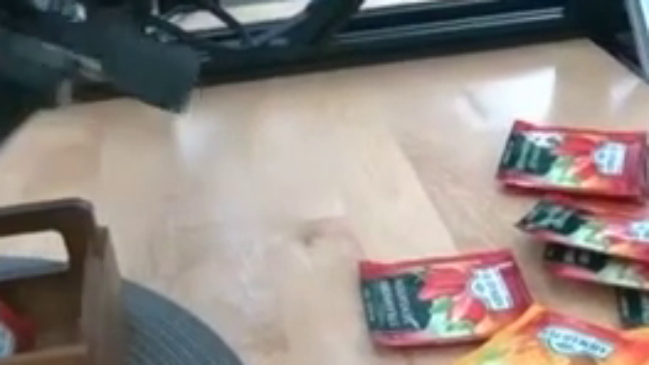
Seen from the camera, point (x=551, y=351) lies at a depth of 32.0cm.
From the lens, point (x=418, y=346) is about 34.9cm away.
Along the camera's viewing axis, point (x=134, y=215) is 46.2cm out.
